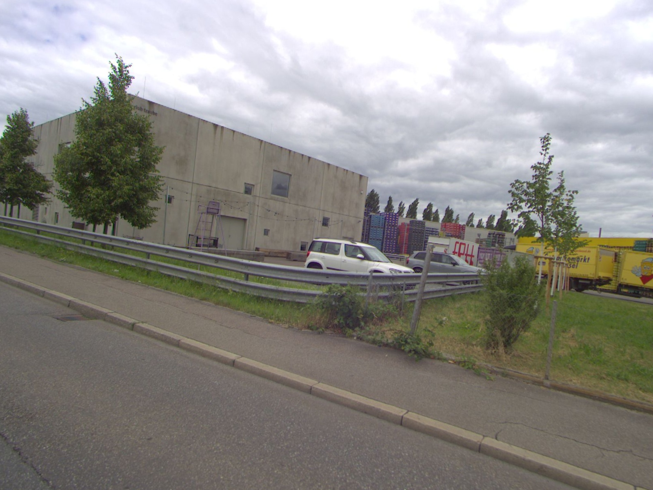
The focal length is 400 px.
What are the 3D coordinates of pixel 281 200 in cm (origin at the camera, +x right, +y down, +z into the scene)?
(-316, -305, 2921)

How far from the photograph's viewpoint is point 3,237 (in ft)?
58.0

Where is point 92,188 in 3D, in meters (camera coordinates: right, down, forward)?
(-8.52, -1.97, 15.33)

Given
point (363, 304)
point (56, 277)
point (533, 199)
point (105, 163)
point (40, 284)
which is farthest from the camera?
point (105, 163)

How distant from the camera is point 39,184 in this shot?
23.5 metres

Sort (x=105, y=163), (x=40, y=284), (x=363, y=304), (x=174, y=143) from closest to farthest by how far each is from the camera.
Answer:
(x=363, y=304) → (x=40, y=284) → (x=105, y=163) → (x=174, y=143)

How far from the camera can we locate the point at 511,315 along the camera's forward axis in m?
6.48

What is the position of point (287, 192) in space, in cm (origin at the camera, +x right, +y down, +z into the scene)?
(-281, -371, 2985)

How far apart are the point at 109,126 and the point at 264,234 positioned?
548 inches

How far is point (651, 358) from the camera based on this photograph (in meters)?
7.31

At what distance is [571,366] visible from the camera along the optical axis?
6475 mm

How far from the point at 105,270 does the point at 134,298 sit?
379 cm

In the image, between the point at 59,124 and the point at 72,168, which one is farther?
the point at 59,124

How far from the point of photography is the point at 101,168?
15188 mm

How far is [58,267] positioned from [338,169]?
2439 centimetres

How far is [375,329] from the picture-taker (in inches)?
309

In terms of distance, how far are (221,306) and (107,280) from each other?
3.68m

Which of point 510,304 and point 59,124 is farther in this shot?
point 59,124

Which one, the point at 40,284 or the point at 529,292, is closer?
the point at 529,292

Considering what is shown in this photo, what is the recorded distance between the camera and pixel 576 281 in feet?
108

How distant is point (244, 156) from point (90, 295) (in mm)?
19667

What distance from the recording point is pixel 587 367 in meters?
6.45

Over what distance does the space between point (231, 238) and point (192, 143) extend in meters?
6.10
